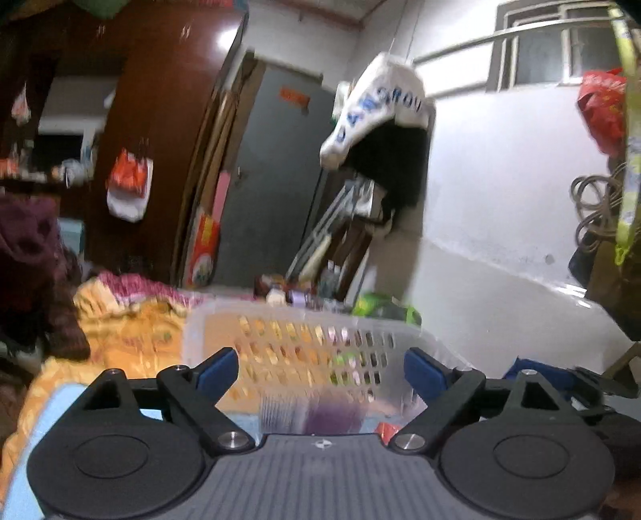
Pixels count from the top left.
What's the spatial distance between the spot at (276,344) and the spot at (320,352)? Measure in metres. 0.049 m.
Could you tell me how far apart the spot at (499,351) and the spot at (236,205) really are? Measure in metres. 2.233 m.
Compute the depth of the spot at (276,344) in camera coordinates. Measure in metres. 0.290 m.
